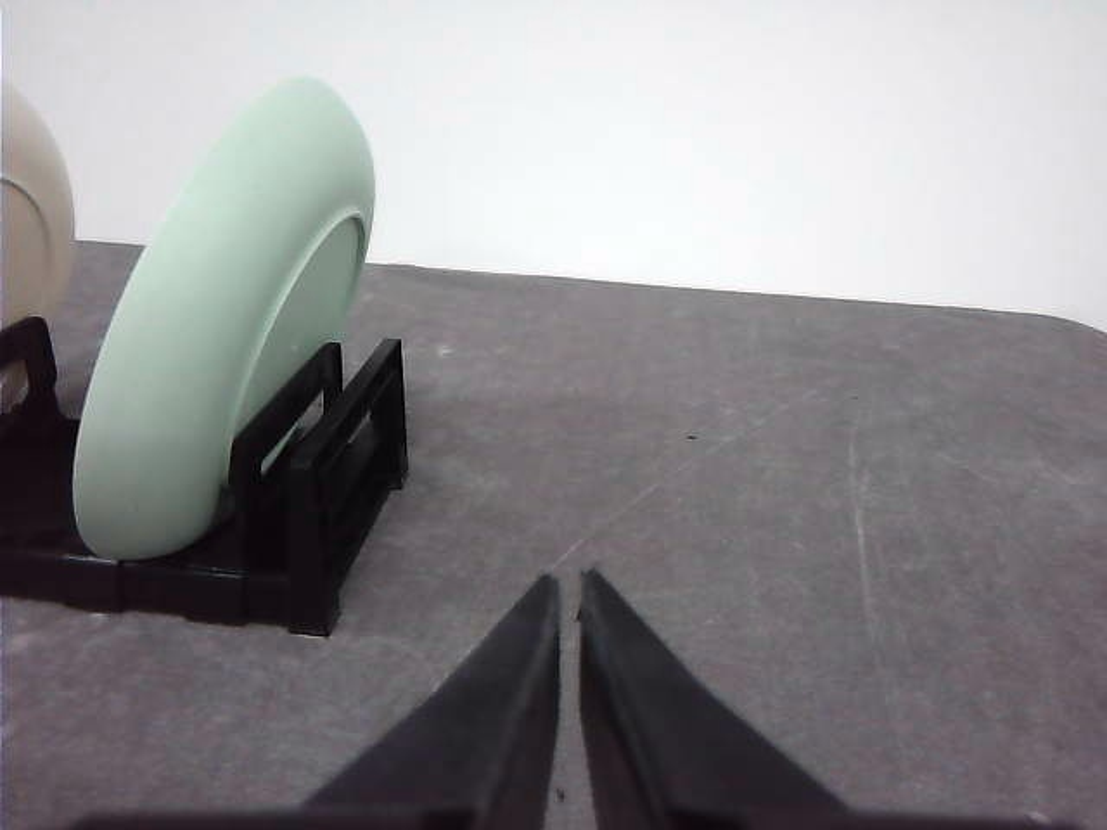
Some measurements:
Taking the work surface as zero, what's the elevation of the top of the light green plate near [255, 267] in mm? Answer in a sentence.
It reaches 188 millimetres.

